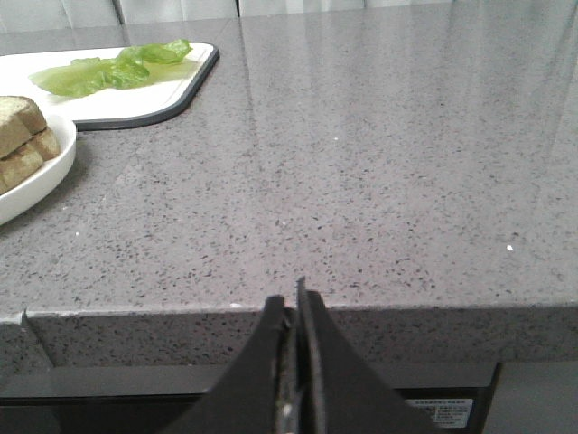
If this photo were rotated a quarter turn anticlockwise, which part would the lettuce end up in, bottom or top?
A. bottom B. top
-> A
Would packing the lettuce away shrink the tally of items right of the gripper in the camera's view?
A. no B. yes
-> A
